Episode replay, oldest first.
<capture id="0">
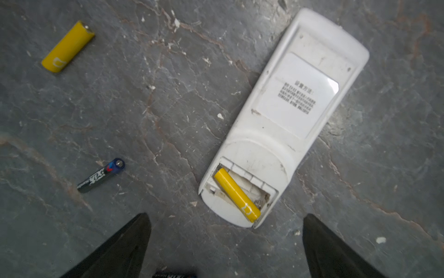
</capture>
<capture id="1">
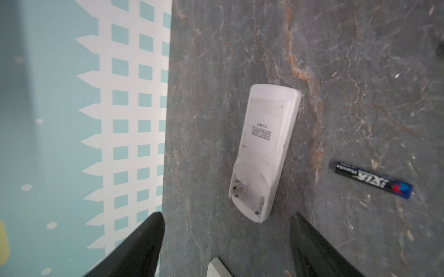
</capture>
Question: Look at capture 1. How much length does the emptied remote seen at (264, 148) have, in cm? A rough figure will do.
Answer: 15

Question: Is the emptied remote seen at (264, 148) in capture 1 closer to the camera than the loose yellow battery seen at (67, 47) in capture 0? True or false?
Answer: False

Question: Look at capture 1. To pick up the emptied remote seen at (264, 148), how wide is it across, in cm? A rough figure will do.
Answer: 6

